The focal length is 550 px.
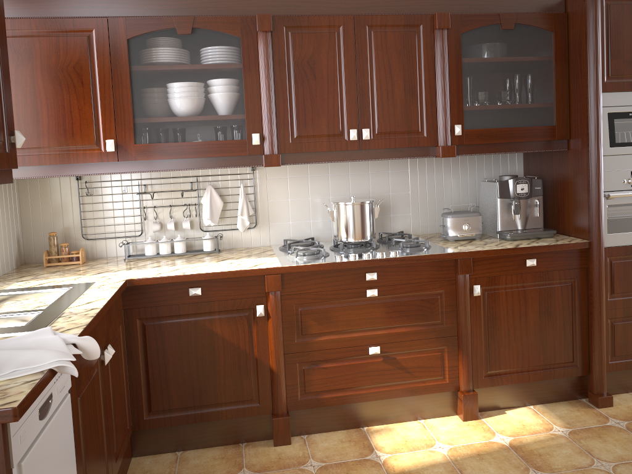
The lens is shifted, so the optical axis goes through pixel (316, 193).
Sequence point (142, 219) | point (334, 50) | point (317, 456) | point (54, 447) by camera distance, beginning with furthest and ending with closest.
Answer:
point (142, 219) → point (334, 50) → point (317, 456) → point (54, 447)

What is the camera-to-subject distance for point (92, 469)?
173cm

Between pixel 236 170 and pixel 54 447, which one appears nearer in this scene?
pixel 54 447

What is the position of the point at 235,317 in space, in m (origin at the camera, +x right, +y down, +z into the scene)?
(-0.36, 0.55, 2.43)

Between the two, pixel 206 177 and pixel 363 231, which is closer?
pixel 363 231

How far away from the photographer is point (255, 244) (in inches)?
118

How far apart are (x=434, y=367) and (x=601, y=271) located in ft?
3.04

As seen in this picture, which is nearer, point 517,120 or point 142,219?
point 517,120

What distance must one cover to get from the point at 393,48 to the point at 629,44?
116 centimetres

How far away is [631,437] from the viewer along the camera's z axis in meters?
2.37

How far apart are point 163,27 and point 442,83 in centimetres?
131

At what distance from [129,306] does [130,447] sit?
2.06ft

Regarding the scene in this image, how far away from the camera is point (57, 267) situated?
8.74 feet

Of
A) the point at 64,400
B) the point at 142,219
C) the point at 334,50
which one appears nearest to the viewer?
the point at 64,400

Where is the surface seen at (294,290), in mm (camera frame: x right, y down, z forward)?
(-99, 438, 2463)

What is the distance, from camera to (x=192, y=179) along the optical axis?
2.93 m

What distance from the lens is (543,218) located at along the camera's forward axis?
113 inches

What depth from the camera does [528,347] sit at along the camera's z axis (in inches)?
105

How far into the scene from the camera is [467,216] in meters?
2.82

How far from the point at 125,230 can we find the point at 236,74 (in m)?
1.06

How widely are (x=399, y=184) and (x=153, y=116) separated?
141cm

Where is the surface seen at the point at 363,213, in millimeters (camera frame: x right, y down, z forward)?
(236, 101, 2693)

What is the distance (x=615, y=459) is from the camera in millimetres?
2217
